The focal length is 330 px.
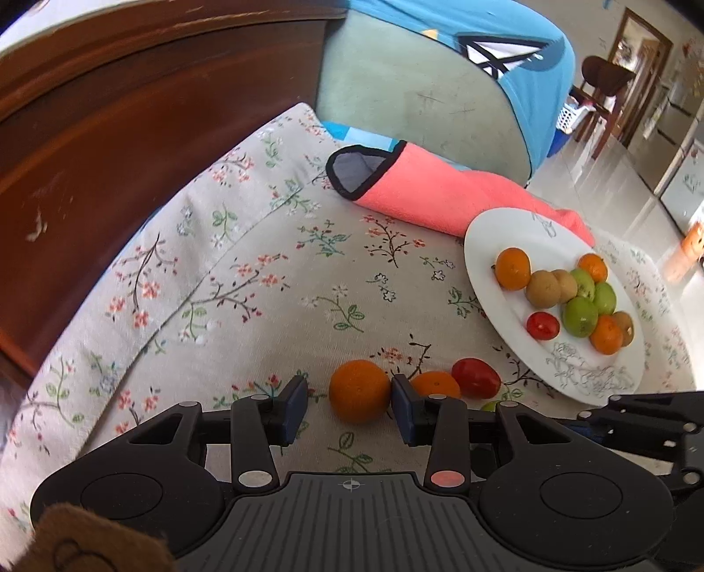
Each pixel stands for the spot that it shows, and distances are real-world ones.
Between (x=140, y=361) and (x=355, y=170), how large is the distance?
0.807ft

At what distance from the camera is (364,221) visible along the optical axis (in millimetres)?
263

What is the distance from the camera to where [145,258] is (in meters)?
0.17

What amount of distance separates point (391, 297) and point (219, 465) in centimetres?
14.6

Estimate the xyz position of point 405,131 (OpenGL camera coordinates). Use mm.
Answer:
(70, 232, -393)

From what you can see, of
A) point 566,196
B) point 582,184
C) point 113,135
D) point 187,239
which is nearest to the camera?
point 113,135

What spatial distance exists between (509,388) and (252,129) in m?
0.31

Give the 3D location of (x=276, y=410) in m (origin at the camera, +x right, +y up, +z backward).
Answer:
(-0.025, -0.035, -0.102)

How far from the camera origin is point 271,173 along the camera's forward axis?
0.26 metres

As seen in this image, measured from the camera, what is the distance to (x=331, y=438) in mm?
156

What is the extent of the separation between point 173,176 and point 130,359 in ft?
0.44

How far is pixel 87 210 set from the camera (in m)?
0.14

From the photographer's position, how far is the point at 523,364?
0.655 ft

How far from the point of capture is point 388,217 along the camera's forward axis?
0.27m

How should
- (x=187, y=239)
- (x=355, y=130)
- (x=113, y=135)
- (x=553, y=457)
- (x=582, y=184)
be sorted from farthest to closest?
1. (x=582, y=184)
2. (x=355, y=130)
3. (x=187, y=239)
4. (x=113, y=135)
5. (x=553, y=457)

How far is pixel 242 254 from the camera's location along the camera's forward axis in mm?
223

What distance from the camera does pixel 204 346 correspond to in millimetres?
175

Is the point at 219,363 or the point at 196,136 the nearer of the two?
the point at 219,363

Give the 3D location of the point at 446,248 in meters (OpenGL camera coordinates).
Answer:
(0.077, 0.046, -0.259)

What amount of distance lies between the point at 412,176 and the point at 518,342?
6.40 inches

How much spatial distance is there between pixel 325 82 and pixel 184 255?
0.33 metres

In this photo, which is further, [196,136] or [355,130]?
[355,130]
